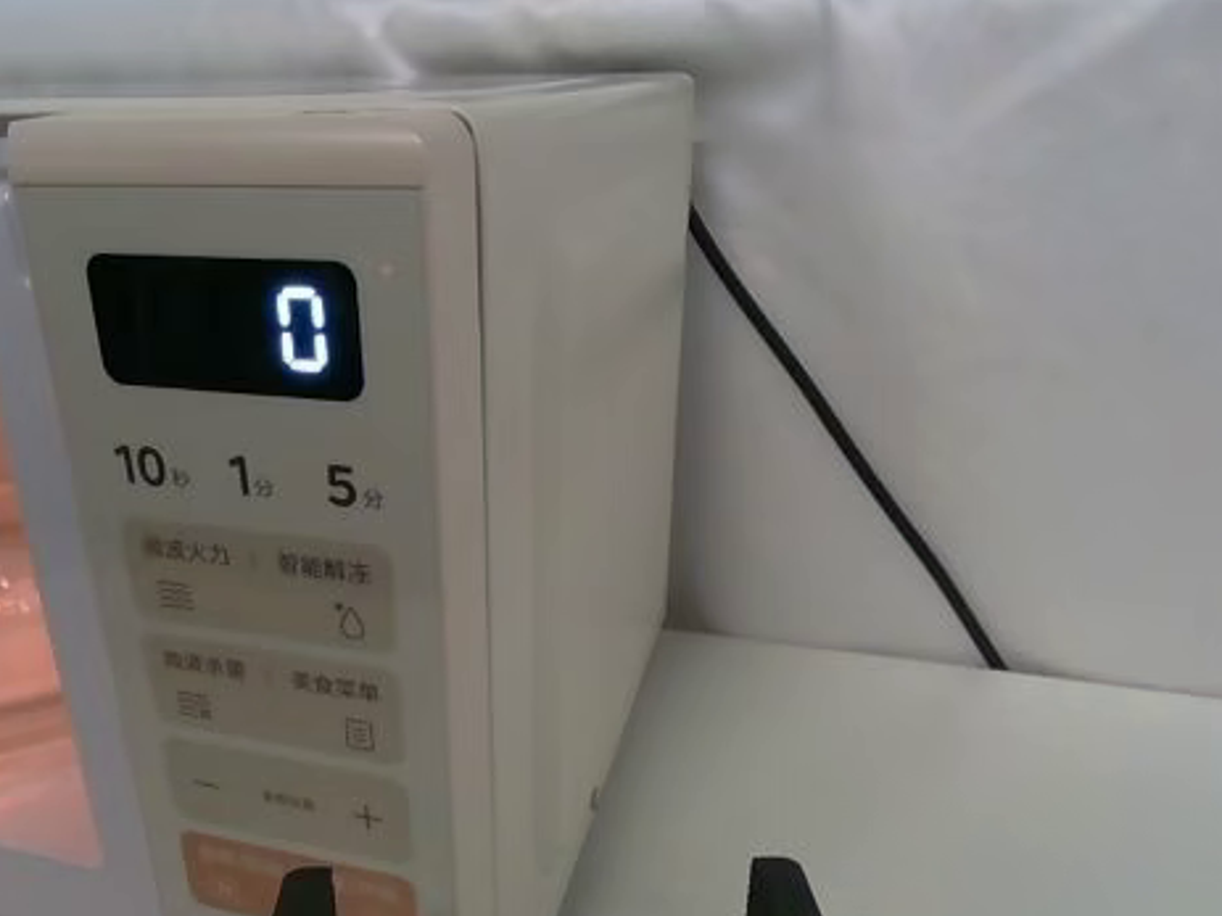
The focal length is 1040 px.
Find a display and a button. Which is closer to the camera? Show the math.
Display: at (233, 326), depth ≈ 18.0 cm
Button: at (339, 809), depth ≈ 22.2 cm
Comparison: 18.0 < 22.2
Answer: display
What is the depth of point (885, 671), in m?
0.48
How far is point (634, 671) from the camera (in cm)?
43.6
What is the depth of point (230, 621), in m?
0.21
